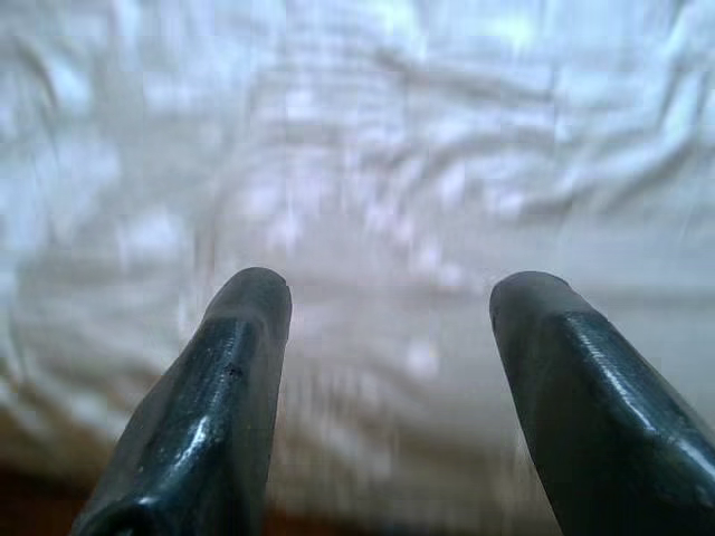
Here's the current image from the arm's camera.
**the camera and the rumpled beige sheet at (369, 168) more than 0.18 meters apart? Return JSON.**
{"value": true}

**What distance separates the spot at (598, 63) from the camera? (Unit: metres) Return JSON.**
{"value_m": 0.441}

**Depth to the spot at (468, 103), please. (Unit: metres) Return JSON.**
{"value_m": 0.414}

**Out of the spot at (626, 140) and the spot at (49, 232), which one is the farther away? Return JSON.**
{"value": "spot at (626, 140)"}

